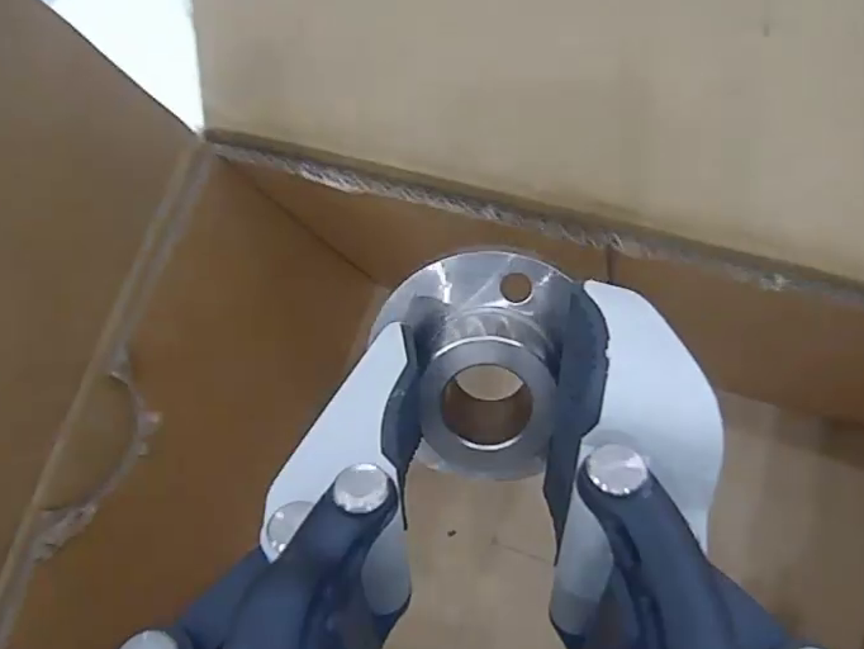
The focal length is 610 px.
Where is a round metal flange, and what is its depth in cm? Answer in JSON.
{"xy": [487, 317], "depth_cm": 12.7}
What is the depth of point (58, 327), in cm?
17.8
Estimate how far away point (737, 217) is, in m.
0.15
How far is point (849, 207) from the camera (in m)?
0.14
